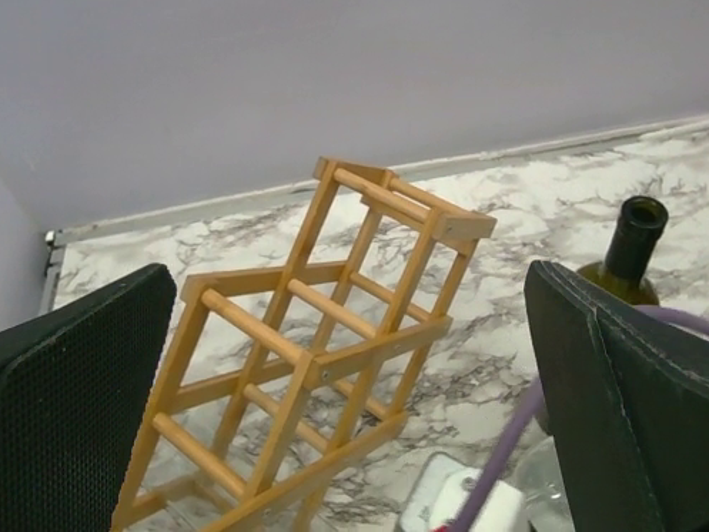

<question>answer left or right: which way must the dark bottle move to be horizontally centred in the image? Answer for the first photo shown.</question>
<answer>left</answer>
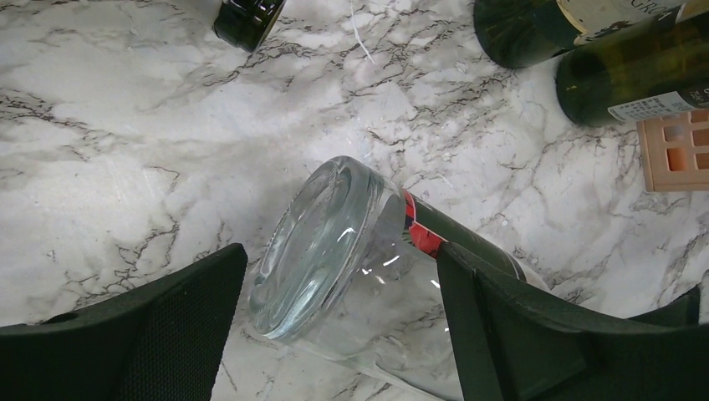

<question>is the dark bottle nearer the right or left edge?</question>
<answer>left</answer>
